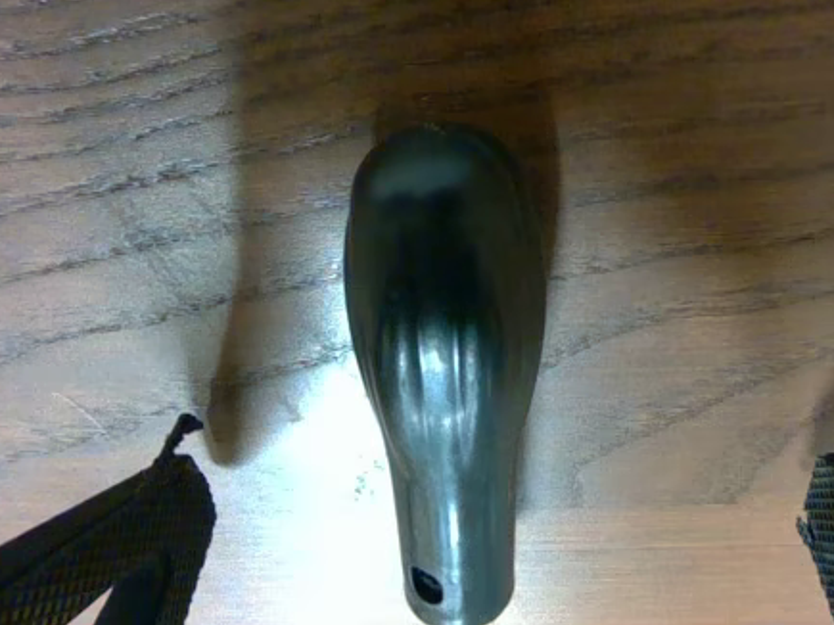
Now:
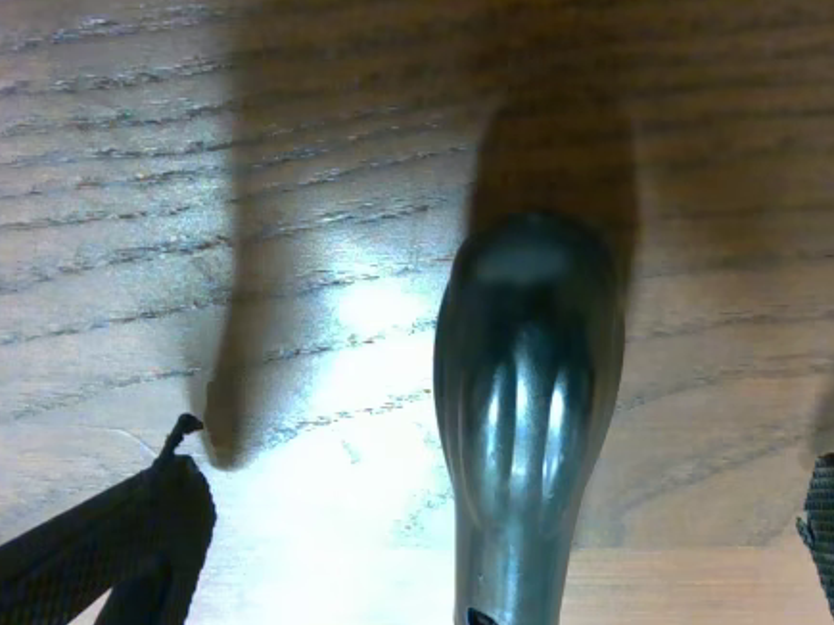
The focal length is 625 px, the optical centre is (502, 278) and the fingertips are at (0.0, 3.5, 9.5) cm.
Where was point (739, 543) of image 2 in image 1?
[705, 501]
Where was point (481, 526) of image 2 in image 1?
[408, 474]
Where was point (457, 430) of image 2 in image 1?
[369, 365]
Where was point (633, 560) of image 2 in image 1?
[595, 522]
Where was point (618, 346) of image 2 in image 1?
[537, 272]
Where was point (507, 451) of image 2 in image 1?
[418, 387]
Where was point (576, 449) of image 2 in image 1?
[492, 383]
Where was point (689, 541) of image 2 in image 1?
[651, 499]
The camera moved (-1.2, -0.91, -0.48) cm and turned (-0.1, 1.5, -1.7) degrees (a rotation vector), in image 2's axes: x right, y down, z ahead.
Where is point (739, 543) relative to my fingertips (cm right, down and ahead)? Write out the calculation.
Match in image 1: (705, 501)
Lens distortion: small
Without the rotation = (705, 501) rotated by (0.1, -1.5, 1.7) degrees = (680, 504)
Shift in x = 680 - 739 = -59 px
Pixels from centre = 680 - 502 = 178 px
Depth = (focal length × move right - pixels from centre × move ahead) / shift = (625 × (-1.2) - 178 × (-0.48)) / (-59) = (-750 - (-85.44)) / (-59) = -664.56 / (-59) = 11.3 cm
Right of the camera = (x - centre x) × depth / focal length = (739 - 502) × 11.3 / 625 = 4.3 cm
Down from the camera = (y - centre y) × depth / focal length = (543 - 278) × 11.3 / 625 = 4.8 cm
From the fingertips = (right, down, depth) - fingertips = (4.3, 4.8, 11.3) - (0.0, 3.5, 9.5) = (4.3, 1.3, 1.8) cm
Is that point where the fingertips would close? no
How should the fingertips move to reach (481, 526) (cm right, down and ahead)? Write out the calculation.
Match in image 1: (408, 474)
Lens distortion: small
Without the rotation = (408, 474) rotated by (0.1, -1.5, 1.7) degrees = (385, 471)
Shift in x = 385 - 481 = -96 px
Pixels from centre = 385 - 502 = -117 px
Depth = (focal length × move right - pixels from centre × move ahead) / shift = (625 × (-1.2) - (-117) × (-0.48)) / (-96) = (-750 - 56.16) / (-96) = -806.16 / (-96) = 8.4 cm
Right of the camera = (x - centre x) × depth / focal length = (481 - 502) × 8.4 / 625 = -0.3 cm
Down from the camera = (y - centre y) × depth / focal length = (526 - 278) × 8.4 / 625 = 3.3 cm
From the fingertips = (right, down, depth) - fingertips = (-0.3, 3.3, 8.4) - (0.0, 3.5, 9.5) = (-0.3, -0.2, -1.1) cm
Is that point where the fingertips would close? yes
